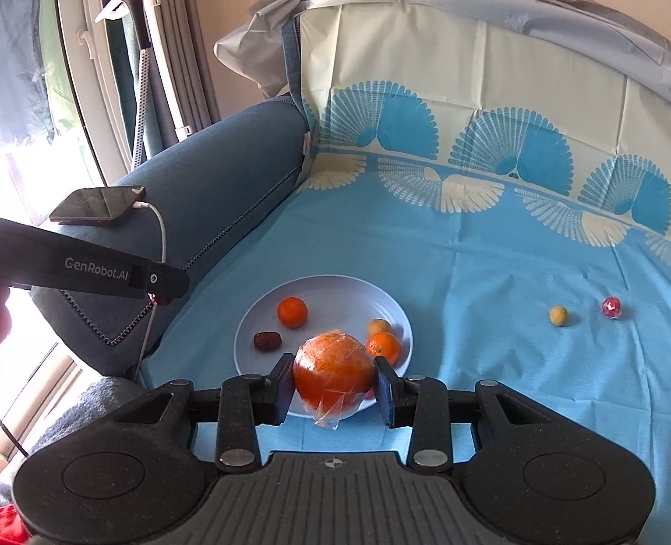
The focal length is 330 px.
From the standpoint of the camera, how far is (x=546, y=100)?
1.563ft

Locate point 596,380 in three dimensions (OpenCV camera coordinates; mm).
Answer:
(311, 125, 282)

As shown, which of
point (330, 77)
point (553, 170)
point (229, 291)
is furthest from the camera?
point (330, 77)

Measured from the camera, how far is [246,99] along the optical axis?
3.120 feet

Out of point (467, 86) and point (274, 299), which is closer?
point (274, 299)

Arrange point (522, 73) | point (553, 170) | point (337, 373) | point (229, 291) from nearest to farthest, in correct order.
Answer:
point (337, 373) < point (229, 291) < point (522, 73) < point (553, 170)

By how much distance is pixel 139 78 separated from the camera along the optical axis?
594 mm

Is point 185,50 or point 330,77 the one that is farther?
point 185,50

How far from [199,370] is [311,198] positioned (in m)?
0.389

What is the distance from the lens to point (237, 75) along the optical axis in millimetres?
897

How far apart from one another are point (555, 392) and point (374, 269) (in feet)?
0.957

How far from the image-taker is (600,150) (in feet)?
1.535

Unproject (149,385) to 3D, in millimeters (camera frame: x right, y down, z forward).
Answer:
(-217, 129, 321)

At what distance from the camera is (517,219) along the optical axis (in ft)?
1.705

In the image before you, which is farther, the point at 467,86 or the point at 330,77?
the point at 330,77

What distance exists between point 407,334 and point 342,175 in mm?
436

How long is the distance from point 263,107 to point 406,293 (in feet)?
1.712

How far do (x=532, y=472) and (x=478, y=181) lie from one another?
655 mm

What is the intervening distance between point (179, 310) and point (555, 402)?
1.552 ft

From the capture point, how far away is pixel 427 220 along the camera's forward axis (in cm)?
53.7

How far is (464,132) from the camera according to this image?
580 millimetres

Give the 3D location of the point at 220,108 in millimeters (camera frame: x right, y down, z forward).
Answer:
(-402, -578, 997)

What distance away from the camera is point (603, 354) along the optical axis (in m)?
0.306
